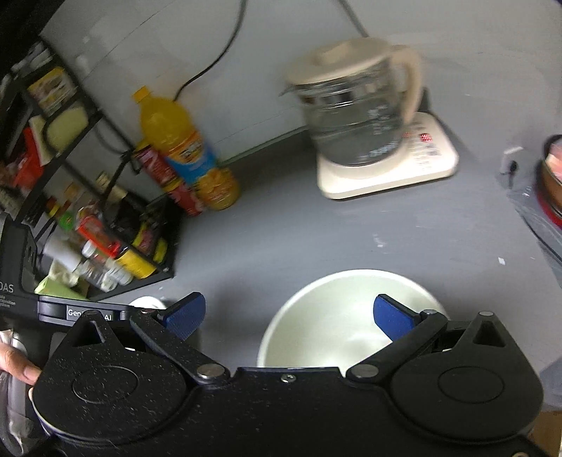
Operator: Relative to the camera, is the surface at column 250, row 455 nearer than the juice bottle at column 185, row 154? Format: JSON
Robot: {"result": true}
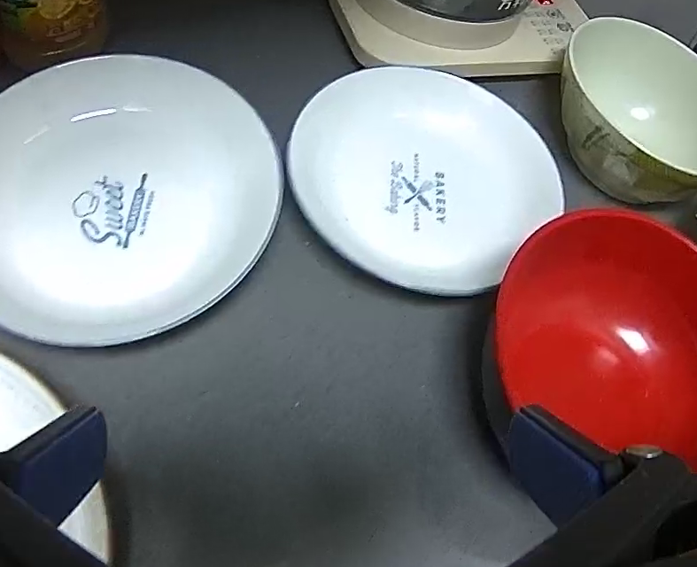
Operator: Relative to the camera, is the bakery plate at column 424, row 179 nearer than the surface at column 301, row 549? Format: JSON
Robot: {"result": false}
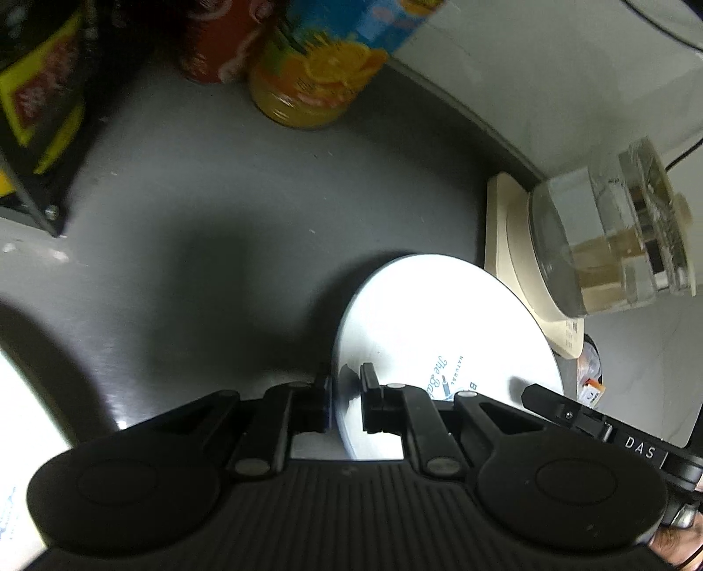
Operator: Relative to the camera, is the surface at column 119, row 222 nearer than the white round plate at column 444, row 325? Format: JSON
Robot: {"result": true}
